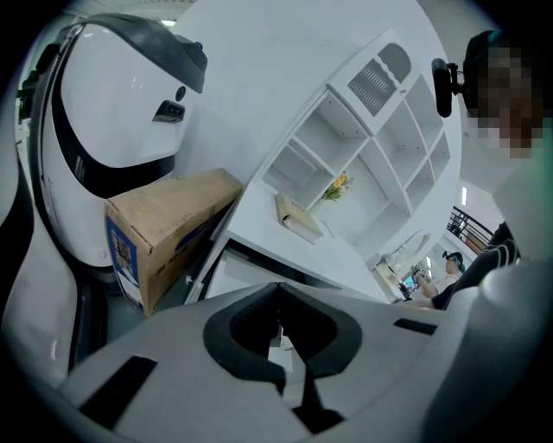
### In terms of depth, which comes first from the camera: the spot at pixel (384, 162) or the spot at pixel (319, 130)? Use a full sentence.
Of the spot at pixel (384, 162) and the spot at pixel (319, 130), the one in front from the camera's view is the spot at pixel (384, 162).

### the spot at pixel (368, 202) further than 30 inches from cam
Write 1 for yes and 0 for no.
1

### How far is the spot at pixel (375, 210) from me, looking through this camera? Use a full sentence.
Measured from the camera, the spot at pixel (375, 210) is 38.3 inches away.

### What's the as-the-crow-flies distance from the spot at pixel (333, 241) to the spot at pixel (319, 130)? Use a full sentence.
Measured point to point, the spot at pixel (333, 241) and the spot at pixel (319, 130) are 25.3 inches apart.

